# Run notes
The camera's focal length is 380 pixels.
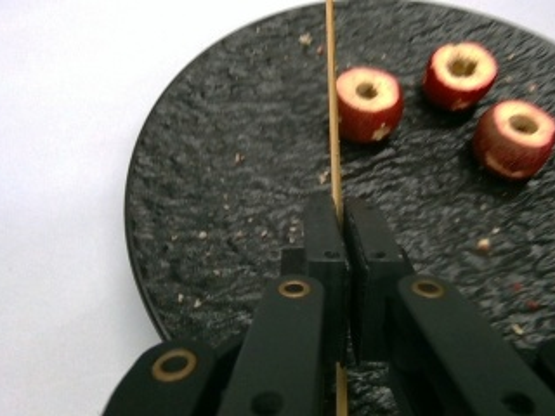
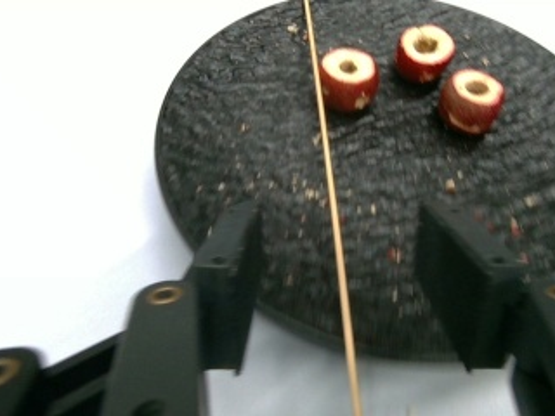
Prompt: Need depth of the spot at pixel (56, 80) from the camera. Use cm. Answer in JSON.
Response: {"value_cm": 21.4}

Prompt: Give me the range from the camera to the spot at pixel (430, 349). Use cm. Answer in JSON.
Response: {"value_cm": 11.5}

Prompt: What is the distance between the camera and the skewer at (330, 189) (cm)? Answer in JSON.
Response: {"value_cm": 15.7}

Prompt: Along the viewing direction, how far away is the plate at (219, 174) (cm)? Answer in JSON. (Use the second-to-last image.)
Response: {"value_cm": 14.1}

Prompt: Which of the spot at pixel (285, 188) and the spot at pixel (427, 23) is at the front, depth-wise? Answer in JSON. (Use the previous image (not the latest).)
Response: {"value": "spot at pixel (285, 188)"}

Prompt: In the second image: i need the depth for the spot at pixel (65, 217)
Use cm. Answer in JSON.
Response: {"value_cm": 16.8}

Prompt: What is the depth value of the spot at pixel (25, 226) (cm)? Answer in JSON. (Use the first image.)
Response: {"value_cm": 15.1}

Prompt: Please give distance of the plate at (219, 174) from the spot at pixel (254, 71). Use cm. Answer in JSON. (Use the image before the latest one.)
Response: {"value_cm": 5.6}

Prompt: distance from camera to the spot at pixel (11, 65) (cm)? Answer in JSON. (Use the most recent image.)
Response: {"value_cm": 22.1}

